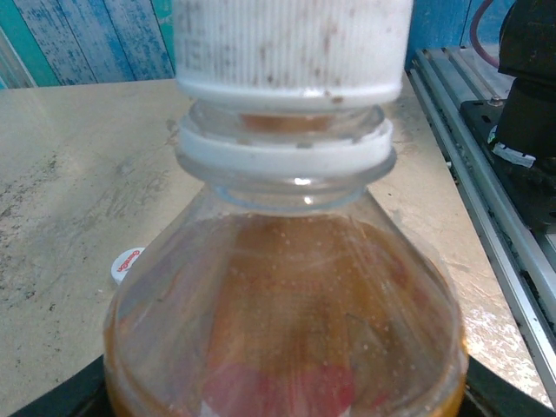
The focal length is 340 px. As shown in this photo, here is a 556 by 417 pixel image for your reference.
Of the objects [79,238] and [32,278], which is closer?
[32,278]

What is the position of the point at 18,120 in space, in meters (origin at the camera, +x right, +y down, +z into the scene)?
(-0.384, -0.130, 0.493)

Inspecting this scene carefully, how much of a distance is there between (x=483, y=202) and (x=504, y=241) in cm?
4.6

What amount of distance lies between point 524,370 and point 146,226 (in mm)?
282

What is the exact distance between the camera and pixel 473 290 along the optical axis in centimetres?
21.9

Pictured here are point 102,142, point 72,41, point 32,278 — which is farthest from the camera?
point 72,41

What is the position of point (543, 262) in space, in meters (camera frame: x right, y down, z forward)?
(0.182, 0.037, 0.232)

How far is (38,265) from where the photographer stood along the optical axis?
0.895 feet

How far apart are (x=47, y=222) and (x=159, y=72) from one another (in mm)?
404

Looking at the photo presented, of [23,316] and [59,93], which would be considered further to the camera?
[59,93]

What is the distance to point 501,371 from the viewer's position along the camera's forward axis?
0.182 metres

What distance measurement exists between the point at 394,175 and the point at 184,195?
19.8 cm

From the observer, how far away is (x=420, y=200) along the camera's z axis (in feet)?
0.937

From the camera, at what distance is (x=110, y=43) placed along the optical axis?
1.939 ft

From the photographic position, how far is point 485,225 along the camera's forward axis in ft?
0.899

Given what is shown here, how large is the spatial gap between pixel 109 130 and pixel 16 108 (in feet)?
0.735

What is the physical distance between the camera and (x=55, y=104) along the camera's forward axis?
0.525 metres

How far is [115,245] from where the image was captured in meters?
0.281

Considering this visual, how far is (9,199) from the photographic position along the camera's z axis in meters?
0.346

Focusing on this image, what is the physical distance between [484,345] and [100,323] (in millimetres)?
241

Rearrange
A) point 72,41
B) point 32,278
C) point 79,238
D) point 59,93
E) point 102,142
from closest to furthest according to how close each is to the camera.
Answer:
point 32,278, point 79,238, point 102,142, point 59,93, point 72,41

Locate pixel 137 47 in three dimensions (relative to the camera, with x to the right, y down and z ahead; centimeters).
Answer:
(-24.9, -28.4, 59.1)

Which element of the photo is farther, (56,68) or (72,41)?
(56,68)
